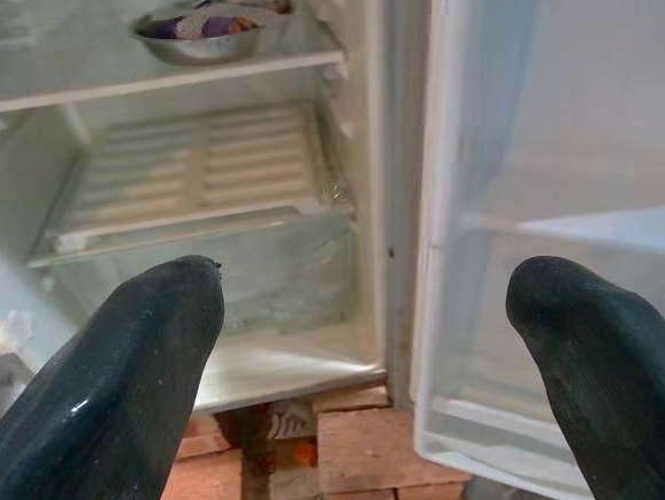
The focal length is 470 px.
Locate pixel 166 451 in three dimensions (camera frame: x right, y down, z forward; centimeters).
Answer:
(-2.7, 3.2, 7.5)

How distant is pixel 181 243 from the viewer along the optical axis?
0.568 metres

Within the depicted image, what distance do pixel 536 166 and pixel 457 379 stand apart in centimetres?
23.2

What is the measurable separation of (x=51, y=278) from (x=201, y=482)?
0.402 metres

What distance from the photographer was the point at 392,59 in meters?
0.351

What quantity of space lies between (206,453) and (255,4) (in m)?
0.669

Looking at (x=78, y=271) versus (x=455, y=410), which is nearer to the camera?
(x=455, y=410)

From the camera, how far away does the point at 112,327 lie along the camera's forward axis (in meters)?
0.066

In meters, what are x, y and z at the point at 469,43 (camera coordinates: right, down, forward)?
(0.070, -0.106, 0.238)

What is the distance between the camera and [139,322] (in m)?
0.067

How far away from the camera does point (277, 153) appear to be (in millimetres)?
616

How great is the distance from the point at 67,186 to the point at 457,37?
0.568 metres

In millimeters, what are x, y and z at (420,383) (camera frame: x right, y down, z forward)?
(84, 128, 446)

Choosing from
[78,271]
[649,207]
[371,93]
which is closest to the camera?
[649,207]

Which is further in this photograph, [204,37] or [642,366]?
[204,37]

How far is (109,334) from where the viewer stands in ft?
0.213

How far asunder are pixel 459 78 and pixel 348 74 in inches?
9.11

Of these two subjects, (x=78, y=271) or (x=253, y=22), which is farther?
(x=78, y=271)

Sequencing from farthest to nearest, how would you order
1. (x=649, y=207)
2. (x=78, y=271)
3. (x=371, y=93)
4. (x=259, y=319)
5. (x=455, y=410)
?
(x=259, y=319)
(x=78, y=271)
(x=455, y=410)
(x=371, y=93)
(x=649, y=207)

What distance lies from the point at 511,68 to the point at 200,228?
38.2cm

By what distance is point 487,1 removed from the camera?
0.235m

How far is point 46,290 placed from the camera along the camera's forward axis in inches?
22.10

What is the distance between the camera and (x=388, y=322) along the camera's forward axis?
0.548 meters
